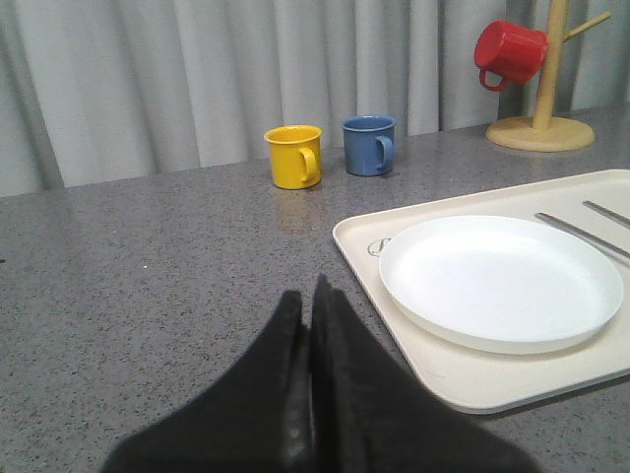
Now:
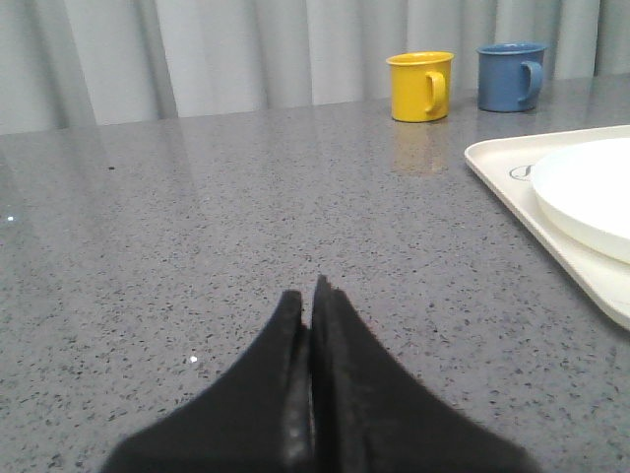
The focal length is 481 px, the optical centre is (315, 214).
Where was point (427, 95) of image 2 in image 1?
[302, 168]
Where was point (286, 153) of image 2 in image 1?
[179, 231]
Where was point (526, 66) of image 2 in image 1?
[379, 141]
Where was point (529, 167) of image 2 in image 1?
[383, 241]
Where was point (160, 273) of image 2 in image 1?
[72, 387]
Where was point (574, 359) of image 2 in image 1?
hidden
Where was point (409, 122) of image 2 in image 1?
[289, 189]
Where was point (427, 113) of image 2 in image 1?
[303, 182]
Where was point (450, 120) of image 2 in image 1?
[323, 186]
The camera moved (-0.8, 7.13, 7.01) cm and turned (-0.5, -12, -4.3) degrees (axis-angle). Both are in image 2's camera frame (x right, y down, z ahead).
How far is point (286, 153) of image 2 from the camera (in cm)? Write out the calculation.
In image 1: (179, 231)
Lens distortion: small
Without the rotation = (179, 231) rotated by (0.5, 12, 4.3) degrees = (282, 220)
Disparity in y = 220 - 153 = 67 px
Pixels from centre = 220 - 214 = 6 px
Depth = (focal length * move down - pixels from centre * move ahead) / disparity = (481 * 7.13 - 6 * 7.01) / 67 = (3429.53 - 42.06) / 67 = 3387.47 / 67 = 50.6 cm
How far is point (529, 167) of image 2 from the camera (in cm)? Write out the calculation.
In image 1: (383, 241)
Lens distortion: small
Without the rotation = (383, 241) rotated by (0.5, 12, 4.3) degrees = (488, 247)
Disparity in y = 247 - 167 = 80 px
Pixels from centre = 247 - 214 = 33 px
Depth = (focal length * move down - pixels from centre * move ahead) / disparity = (481 * 7.13 - 33 * 7.01) / 80 = (3429.53 - 231.33) / 80 = 3198.2 / 80 = 40.0 cm
